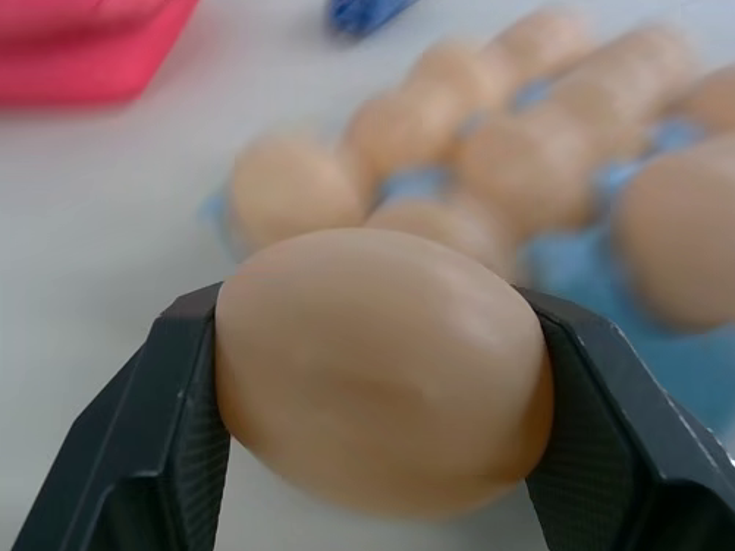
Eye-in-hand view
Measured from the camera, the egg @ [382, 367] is 70mm away.
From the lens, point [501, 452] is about 73mm away.
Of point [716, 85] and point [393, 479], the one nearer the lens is point [393, 479].
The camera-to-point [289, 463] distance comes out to 75mm.
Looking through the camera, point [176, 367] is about 68mm away.
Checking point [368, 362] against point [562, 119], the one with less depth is point [368, 362].
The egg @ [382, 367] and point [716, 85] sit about 206mm from each other.
